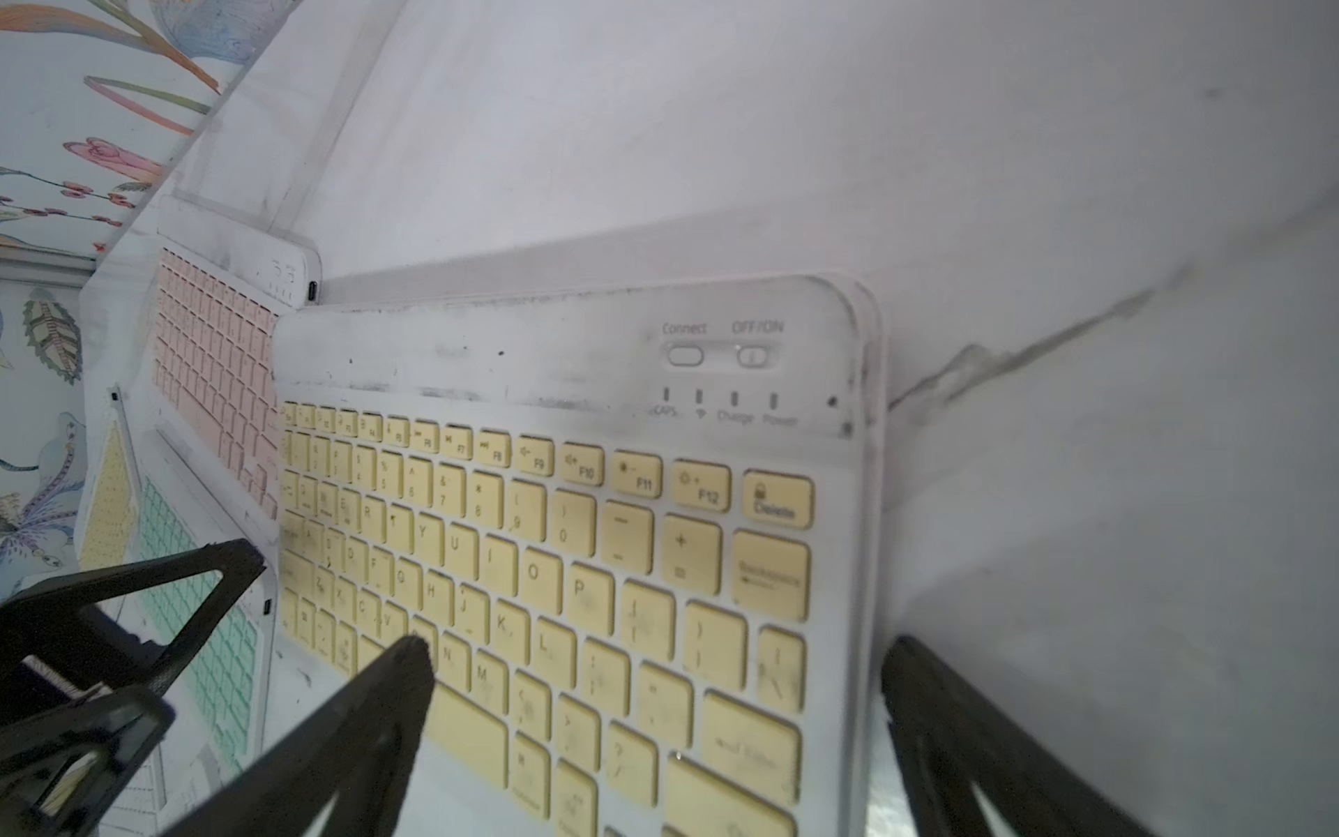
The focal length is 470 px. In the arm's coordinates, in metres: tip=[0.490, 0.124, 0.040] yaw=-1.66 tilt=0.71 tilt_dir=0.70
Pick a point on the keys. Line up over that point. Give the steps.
Keys: pixel (579, 543)
Where the gripper would land: (678, 650)
Gap right in the picture ≈ -0.029 m
Gap up in the picture ≈ 0.018 m
Picture right, in the arm's axes = (cos(yaw), sin(yaw)) = (cos(-1.66), sin(-1.66)) = (-0.089, -0.996)
Picture up, in the arm's axes = (-sin(yaw), cos(yaw)) = (0.996, -0.089)
Move = gap right * picture right + gap up * picture up = -0.029 * (-0.089, -0.996) + 0.018 * (0.996, -0.089) = (0.021, 0.027) m
Target = tip + move = (0.490, 0.124) + (0.021, 0.027) = (0.511, 0.151) m
Distance to move = sqrt(0.021^2 + 0.027^2) = 0.034 m
Lined up already (within 0.02 m)? 0.034 >= 0.02, so no
